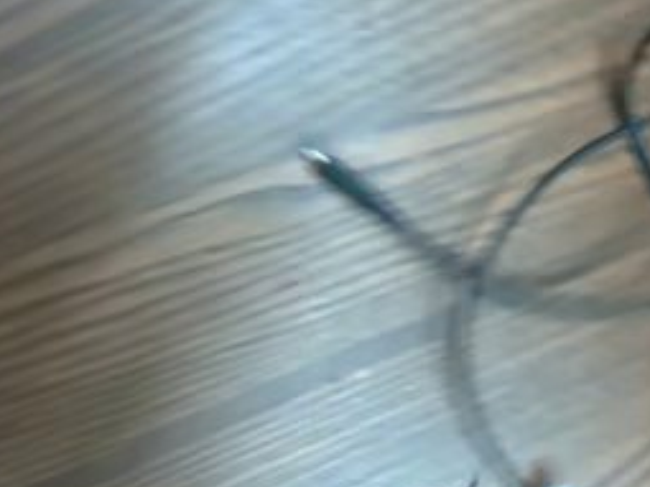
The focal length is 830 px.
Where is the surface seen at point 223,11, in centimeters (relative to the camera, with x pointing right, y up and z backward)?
(-3.2, 7.6, -28.2)

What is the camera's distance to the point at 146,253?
292 millimetres

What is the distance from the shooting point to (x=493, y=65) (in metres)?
0.299

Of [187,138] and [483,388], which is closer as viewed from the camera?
[187,138]

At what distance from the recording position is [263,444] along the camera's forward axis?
0.311 m

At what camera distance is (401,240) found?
306 millimetres

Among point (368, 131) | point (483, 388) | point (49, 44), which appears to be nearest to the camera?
point (49, 44)

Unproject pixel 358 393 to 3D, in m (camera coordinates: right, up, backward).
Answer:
(0.013, -0.056, -0.313)

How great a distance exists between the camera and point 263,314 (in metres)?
0.302

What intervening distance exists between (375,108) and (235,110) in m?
0.048

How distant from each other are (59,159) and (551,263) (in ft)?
0.588

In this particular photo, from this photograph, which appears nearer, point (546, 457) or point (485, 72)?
point (485, 72)

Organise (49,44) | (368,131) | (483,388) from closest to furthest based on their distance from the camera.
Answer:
(49,44) < (368,131) < (483,388)

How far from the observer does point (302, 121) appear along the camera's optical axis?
29.2cm

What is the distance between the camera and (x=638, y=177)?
1.039 feet

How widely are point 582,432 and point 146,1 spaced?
0.232m

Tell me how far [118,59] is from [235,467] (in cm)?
14.8

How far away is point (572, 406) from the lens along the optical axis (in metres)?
0.330

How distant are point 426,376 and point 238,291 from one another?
79mm

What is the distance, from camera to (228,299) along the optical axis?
0.299 m

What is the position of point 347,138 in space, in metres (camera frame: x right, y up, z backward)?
(0.009, 0.037, -0.296)

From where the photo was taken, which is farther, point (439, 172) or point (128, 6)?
point (439, 172)

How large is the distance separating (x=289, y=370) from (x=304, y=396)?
1.2 cm
